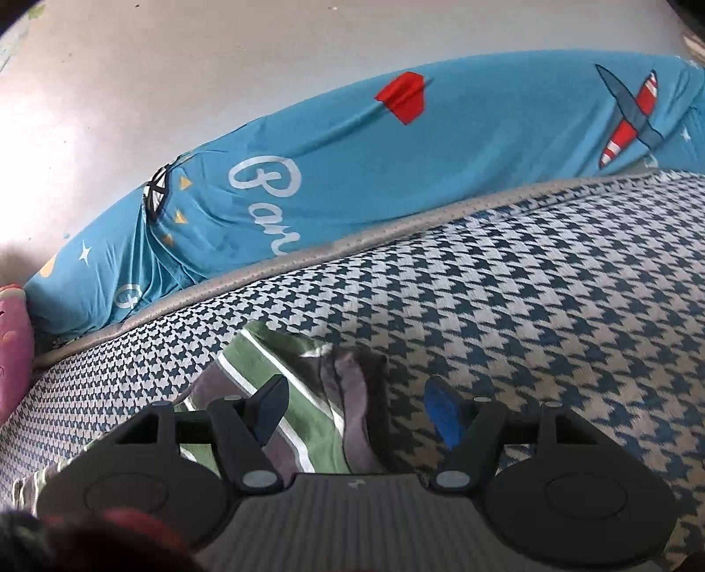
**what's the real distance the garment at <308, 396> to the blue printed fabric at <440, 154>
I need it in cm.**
26.9 centimetres

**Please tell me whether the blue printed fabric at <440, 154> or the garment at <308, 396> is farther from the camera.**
The blue printed fabric

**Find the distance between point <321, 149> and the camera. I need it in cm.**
32.0 centimetres

